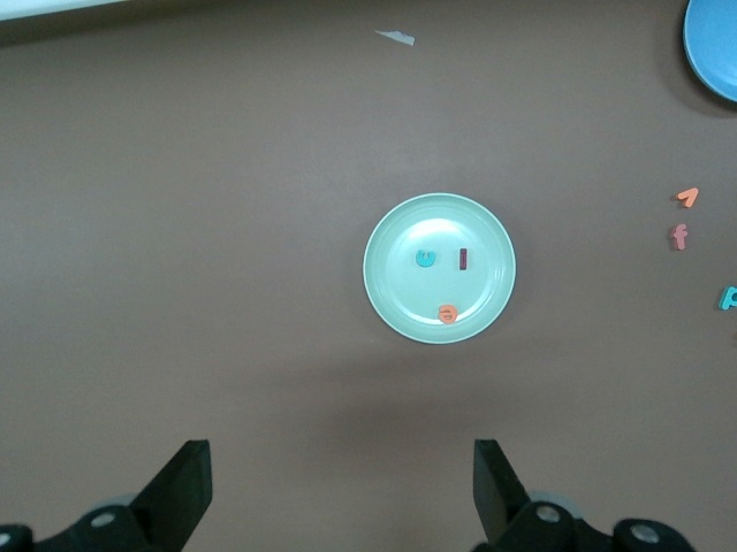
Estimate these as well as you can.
**Question:** How far is the green plate at x=396, y=299 away from pixel x=468, y=443, in metres? Roughly is fine.
**Answer:** 0.23

**Question:** How far off is the green plate at x=396, y=299 from whoever took this picture, in metres? Roughly is fine.
**Answer:** 0.60

**Question:** What's the 3D distance pixel x=245, y=445 to pixel x=719, y=232, in metres? Roughly is fine.
**Answer:** 0.71

**Question:** What's the camera's distance to pixel x=609, y=327, in metres? Roughly is fine.
**Answer:** 0.60

**Question:** What's the distance from my viewpoint to pixel x=719, y=232, in metres? Roughly is fine.
**Answer:** 0.58

**Question:** Camera-to-pixel x=579, y=328 range, in metres? Roughly is fine.
**Answer:** 0.60

**Question:** Could you estimate how far pixel x=678, y=248 is from the camera, in metres? Roughly is fine.
**Answer:** 0.58

